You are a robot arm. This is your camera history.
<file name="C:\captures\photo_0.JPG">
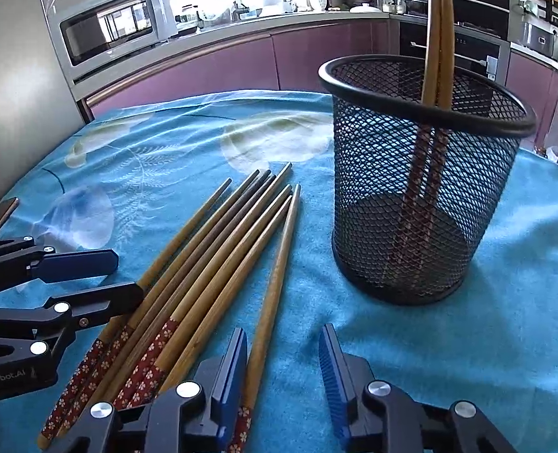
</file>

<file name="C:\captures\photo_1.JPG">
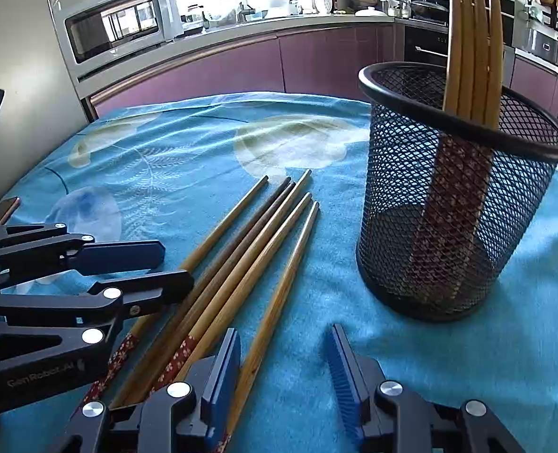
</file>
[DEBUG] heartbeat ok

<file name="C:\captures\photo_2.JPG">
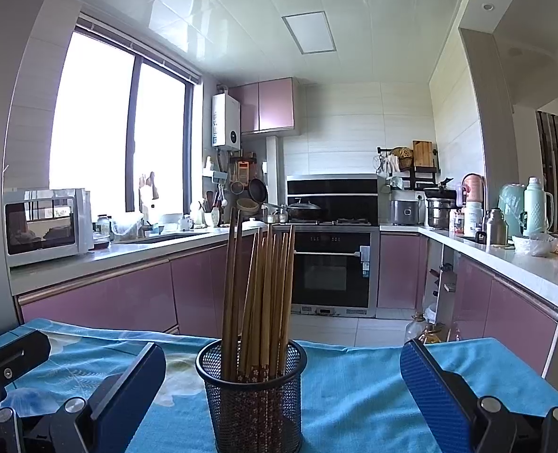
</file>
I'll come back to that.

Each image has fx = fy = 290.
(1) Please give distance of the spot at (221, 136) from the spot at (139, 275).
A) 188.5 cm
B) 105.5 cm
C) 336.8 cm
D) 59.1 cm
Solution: A) 188.5 cm
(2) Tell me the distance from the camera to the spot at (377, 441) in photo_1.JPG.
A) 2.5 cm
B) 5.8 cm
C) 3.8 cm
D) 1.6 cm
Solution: B) 5.8 cm
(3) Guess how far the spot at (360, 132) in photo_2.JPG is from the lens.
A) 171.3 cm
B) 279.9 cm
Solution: B) 279.9 cm
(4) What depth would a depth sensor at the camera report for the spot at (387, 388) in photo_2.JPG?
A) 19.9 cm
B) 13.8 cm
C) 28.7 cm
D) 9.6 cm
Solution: C) 28.7 cm
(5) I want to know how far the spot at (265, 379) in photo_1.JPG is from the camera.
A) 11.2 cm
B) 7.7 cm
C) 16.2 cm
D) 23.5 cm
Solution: A) 11.2 cm
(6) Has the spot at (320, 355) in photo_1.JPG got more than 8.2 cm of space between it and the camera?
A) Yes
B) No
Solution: A) Yes
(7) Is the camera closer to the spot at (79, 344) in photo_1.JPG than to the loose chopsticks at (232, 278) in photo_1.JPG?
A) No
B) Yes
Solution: B) Yes
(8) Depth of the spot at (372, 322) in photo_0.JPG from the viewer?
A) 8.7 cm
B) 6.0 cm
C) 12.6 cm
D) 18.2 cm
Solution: C) 12.6 cm
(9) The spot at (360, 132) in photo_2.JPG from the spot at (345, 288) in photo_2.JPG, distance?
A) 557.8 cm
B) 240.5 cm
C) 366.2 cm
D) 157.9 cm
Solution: D) 157.9 cm
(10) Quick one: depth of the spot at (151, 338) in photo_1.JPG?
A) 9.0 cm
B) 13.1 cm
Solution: B) 13.1 cm
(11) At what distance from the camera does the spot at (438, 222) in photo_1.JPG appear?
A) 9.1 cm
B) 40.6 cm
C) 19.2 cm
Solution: A) 9.1 cm
